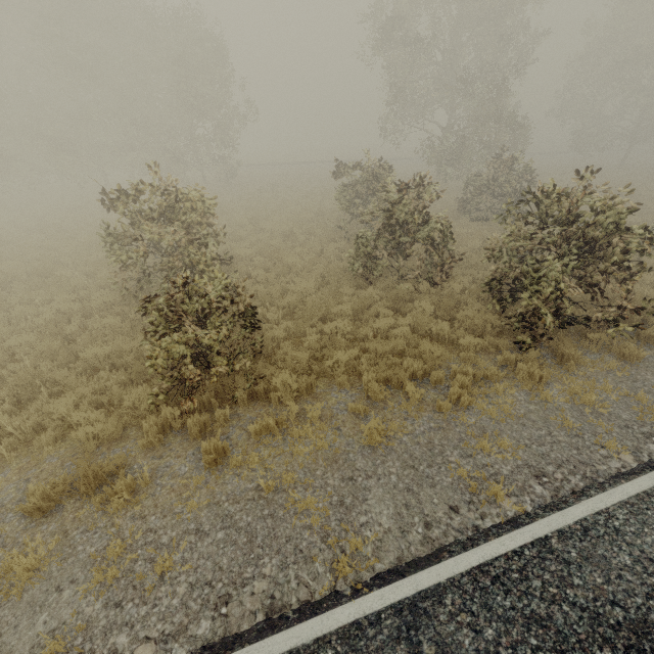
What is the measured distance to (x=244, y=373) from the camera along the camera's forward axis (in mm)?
7488

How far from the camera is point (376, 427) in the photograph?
17.8ft

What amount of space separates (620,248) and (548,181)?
1021 inches

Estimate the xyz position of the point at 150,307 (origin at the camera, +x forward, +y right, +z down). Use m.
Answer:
(5.82, -3.14, -0.35)

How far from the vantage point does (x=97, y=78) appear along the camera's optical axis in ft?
71.9

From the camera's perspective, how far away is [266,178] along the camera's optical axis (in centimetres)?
3247

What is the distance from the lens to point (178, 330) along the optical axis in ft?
20.5

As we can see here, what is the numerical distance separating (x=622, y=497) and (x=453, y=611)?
3019mm

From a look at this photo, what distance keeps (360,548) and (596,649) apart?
7.94 feet

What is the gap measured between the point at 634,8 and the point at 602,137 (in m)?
10.5

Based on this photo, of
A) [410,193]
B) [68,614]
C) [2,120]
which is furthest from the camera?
[2,120]

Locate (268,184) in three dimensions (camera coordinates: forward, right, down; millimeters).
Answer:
(27750, -4986, -12097)

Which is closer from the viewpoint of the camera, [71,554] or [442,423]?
[71,554]

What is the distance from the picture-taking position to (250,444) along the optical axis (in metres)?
5.63

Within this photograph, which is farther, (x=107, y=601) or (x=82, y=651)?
(x=107, y=601)

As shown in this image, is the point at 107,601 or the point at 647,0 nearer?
the point at 107,601

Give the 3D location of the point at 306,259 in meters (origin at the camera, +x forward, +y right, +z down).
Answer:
(13.12, -0.84, -2.73)

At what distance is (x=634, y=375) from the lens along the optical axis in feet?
22.7

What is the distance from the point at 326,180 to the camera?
29.2m

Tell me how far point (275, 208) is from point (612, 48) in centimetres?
3499

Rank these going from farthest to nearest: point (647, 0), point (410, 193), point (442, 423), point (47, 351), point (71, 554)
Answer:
1. point (647, 0)
2. point (410, 193)
3. point (47, 351)
4. point (442, 423)
5. point (71, 554)

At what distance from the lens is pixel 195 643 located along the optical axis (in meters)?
3.43
